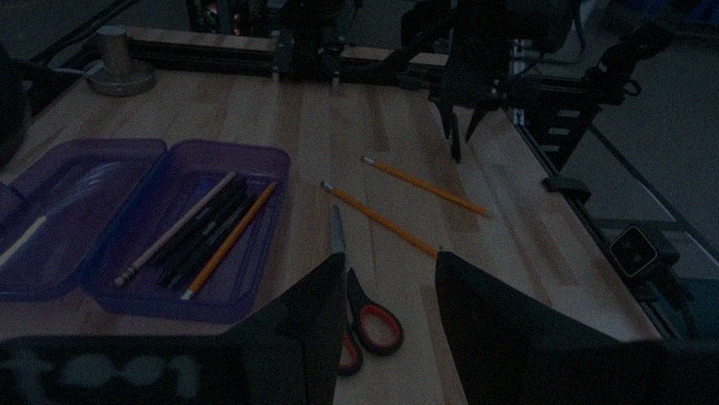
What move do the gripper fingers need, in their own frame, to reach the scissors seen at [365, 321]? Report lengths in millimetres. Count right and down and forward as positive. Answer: -7, 151, 172
